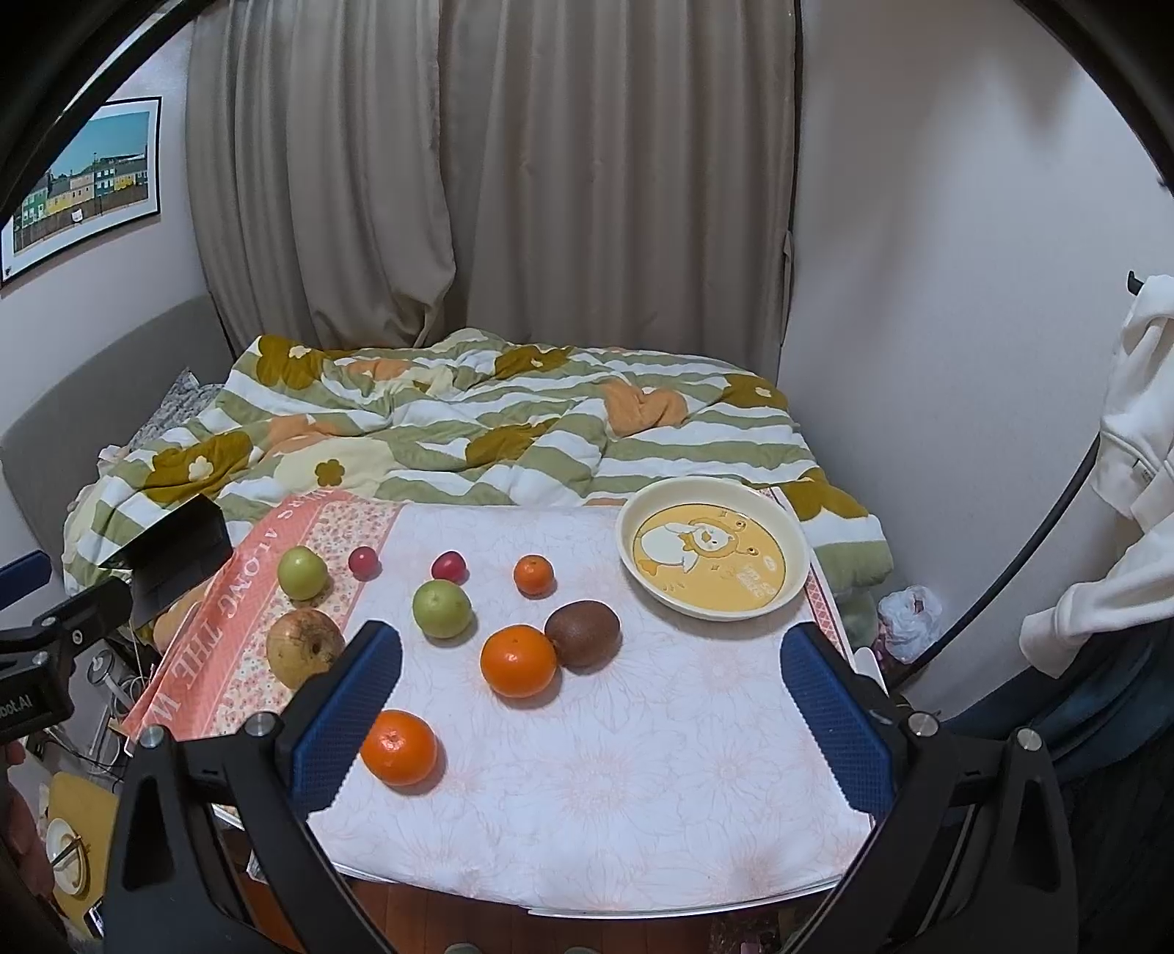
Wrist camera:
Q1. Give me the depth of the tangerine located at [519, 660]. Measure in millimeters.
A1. 314 mm

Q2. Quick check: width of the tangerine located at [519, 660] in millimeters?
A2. 57 mm

